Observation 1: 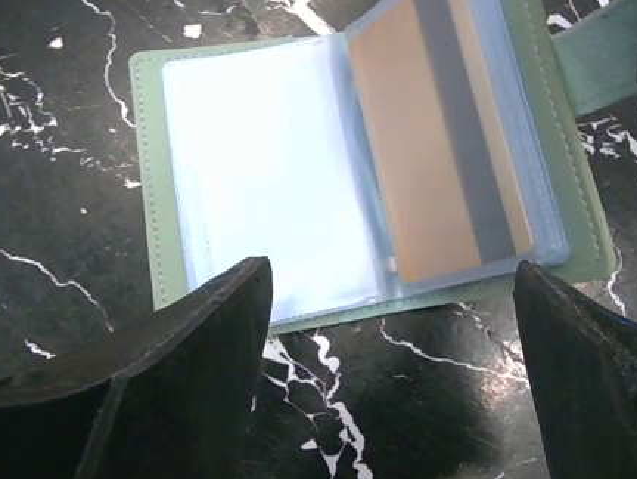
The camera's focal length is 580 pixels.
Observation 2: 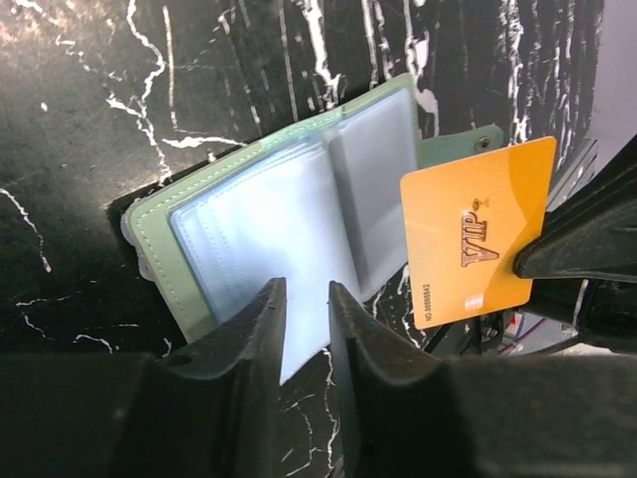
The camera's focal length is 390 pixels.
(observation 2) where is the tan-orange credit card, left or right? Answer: right
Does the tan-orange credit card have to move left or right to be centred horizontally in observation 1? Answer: left
